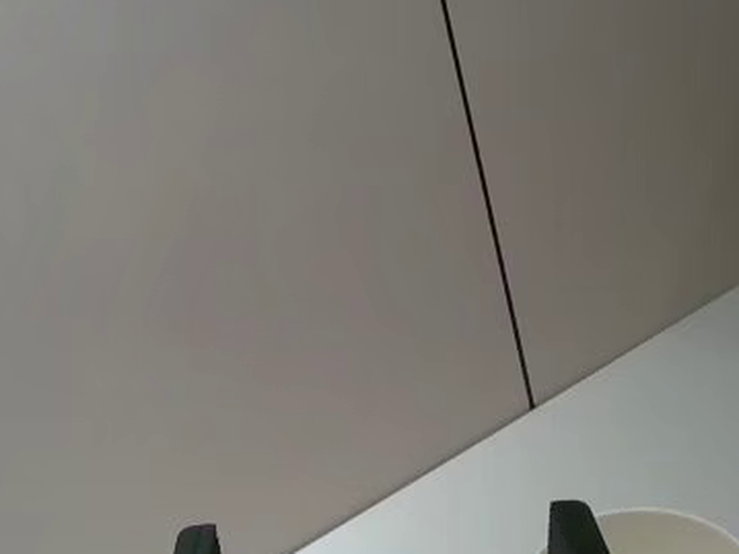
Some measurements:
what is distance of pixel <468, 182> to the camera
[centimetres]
57.8
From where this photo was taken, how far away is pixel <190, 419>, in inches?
19.7
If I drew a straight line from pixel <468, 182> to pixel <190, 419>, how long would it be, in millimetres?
250
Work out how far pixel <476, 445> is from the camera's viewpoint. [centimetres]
61.7
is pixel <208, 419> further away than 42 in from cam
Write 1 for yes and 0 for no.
0
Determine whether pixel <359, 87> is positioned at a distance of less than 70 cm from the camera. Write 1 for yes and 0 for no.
1
